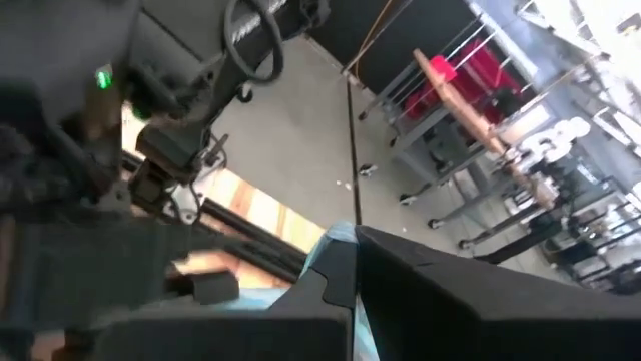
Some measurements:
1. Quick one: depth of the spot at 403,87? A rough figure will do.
4.19m
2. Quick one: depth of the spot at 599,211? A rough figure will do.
4.94m
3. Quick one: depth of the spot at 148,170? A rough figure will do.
0.47m
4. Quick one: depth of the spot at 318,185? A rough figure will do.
2.48m
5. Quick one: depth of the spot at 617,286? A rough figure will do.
5.14m
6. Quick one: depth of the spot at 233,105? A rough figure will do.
2.37m
